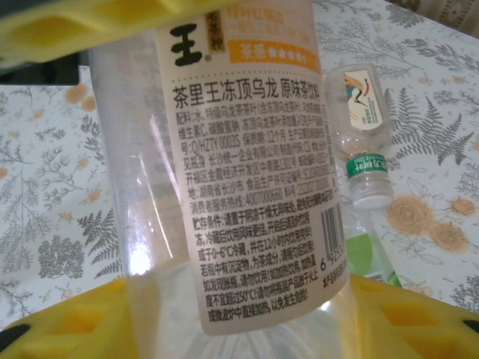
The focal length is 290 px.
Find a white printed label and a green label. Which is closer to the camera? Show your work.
White printed label: at (240, 67), depth ≈ 5.4 cm
Green label: at (363, 164), depth ≈ 29.6 cm
Comparison: 5.4 < 29.6
Answer: white printed label
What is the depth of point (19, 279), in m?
0.354
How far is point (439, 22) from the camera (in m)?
0.429
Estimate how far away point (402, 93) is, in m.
0.375
